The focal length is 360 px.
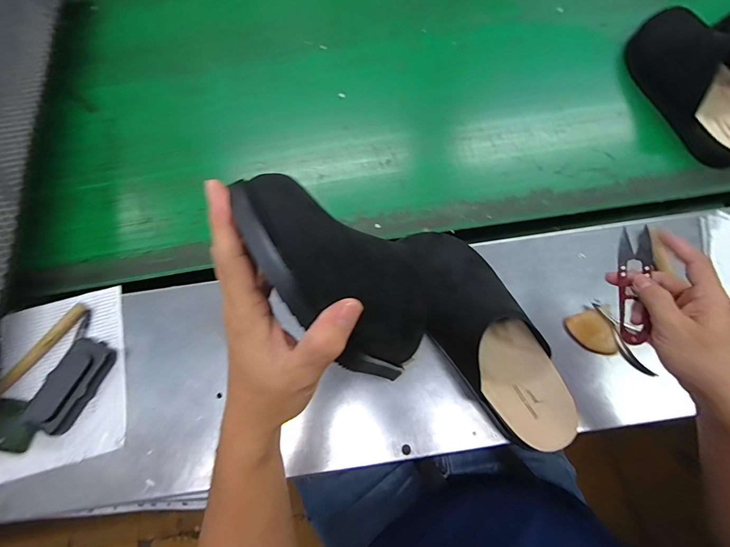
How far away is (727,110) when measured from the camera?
20.78 inches

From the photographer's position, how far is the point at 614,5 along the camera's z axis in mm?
626

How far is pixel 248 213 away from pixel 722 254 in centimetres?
58.9

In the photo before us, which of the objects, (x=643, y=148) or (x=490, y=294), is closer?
(x=490, y=294)

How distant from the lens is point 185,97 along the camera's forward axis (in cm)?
66.0

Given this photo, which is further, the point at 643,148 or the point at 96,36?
the point at 96,36

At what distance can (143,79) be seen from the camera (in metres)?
0.67

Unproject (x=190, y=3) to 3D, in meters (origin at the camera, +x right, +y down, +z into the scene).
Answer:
(-0.353, -0.548, 0.730)

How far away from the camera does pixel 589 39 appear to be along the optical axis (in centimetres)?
63.8

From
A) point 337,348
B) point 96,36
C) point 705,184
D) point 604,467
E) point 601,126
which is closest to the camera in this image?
point 337,348

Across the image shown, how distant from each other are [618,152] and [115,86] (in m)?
0.86

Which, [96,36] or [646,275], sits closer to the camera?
[646,275]

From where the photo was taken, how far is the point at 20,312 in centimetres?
47.2

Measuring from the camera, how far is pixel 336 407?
1.953 ft

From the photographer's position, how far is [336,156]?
56.4 cm

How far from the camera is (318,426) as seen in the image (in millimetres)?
575

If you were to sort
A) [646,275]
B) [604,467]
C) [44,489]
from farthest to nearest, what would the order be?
1. [604,467]
2. [44,489]
3. [646,275]

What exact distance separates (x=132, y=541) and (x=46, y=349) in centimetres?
92.0

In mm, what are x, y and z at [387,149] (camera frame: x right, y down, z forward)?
(36, -193, 561)

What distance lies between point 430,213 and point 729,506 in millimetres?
418

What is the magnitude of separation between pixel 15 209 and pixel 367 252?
1.687 feet

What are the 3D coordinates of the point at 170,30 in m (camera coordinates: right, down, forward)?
(-0.388, -0.484, 0.717)

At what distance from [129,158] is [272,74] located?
0.933ft
